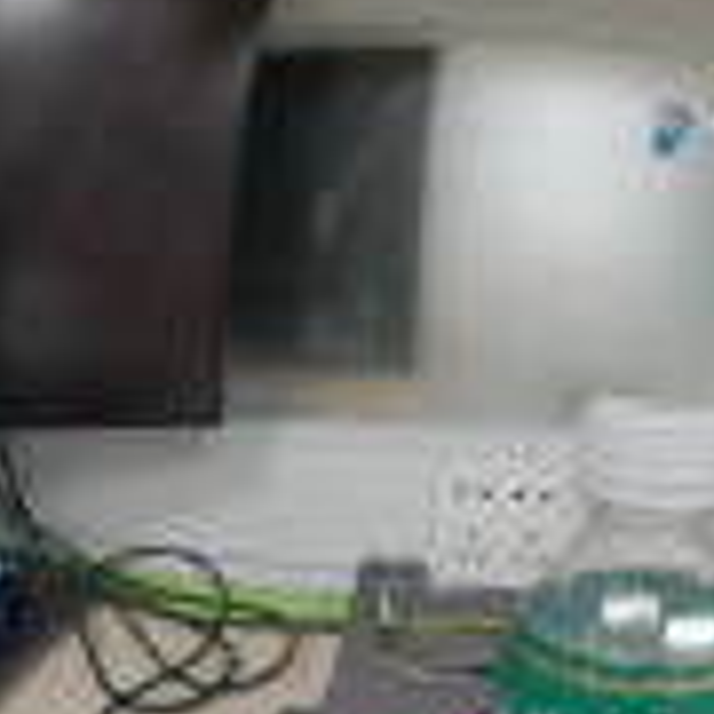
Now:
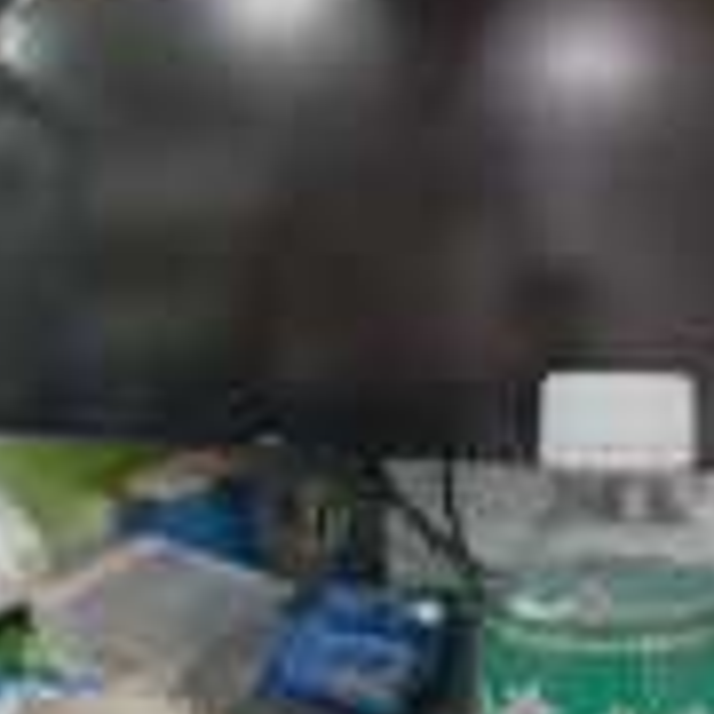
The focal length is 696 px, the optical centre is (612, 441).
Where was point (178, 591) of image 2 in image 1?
out of view
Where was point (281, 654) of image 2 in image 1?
out of view
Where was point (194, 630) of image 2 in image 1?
out of view
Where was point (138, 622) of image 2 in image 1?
out of view
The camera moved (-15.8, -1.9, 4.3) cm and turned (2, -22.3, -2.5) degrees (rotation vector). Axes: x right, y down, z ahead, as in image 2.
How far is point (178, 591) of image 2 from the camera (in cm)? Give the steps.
In image 1: out of view, so can't triangulate
Depth by eye ≈ 36.1 cm
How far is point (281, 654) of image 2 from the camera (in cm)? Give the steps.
In image 1: out of view, so can't triangulate
Depth by eye ≈ 37.2 cm
